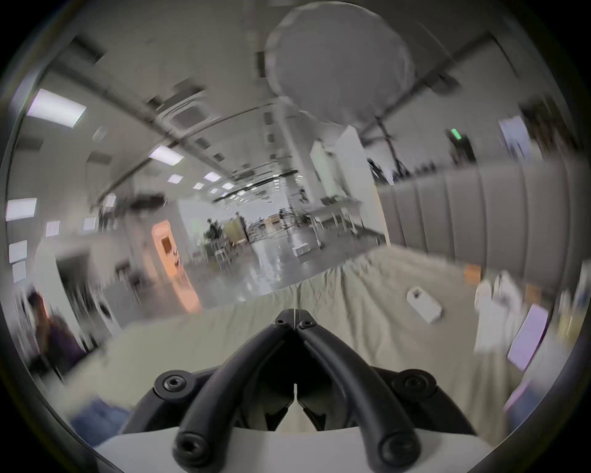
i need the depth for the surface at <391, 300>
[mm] The camera is 500 millimeters from the surface at <391, 300>.
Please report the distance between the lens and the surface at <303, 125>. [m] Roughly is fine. 5.48 meters from the camera.
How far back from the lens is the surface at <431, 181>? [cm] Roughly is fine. Depth: 53 centimeters.
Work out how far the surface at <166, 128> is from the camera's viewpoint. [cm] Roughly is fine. 231 centimeters or so.
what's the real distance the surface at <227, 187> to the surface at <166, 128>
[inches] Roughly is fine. Straight line: 189 inches.
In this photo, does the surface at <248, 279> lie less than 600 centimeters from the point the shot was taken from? Yes.
